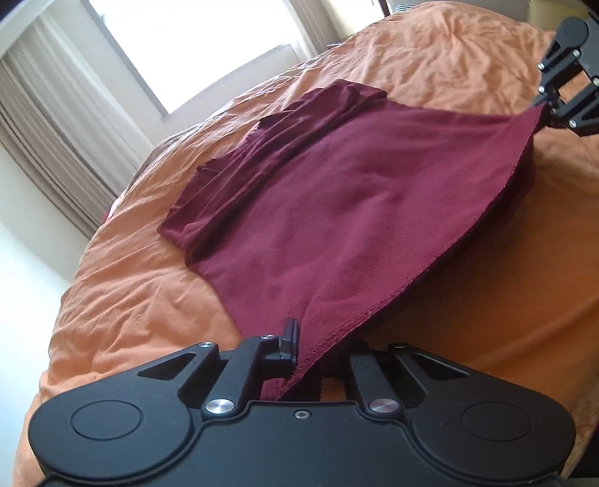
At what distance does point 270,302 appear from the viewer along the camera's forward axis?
0.245 m

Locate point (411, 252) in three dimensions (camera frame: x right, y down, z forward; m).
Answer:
(0.084, -0.006, 0.206)

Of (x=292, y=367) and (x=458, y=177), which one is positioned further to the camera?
(x=458, y=177)

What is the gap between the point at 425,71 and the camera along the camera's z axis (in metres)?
0.457

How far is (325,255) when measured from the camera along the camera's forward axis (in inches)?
10.13

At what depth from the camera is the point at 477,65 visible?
15.21 inches

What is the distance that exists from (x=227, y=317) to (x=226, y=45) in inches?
115.47

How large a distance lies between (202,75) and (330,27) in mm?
1378

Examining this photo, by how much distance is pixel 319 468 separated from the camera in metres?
0.043

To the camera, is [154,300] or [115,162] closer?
[154,300]

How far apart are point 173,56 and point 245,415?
294.6 cm

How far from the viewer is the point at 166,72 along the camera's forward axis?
196.2cm

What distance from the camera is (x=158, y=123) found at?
7.073 ft

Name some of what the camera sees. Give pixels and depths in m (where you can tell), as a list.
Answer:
- orange bedspread [131, 292]: 0.375 m
- bright window [195, 49]
- maroon garment [337, 195]: 0.310 m

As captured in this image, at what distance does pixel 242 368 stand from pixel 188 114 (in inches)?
110.17

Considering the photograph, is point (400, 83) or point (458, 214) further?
point (400, 83)

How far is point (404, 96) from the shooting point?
1.382ft

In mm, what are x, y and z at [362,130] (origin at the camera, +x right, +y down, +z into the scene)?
(86, -189, 376)
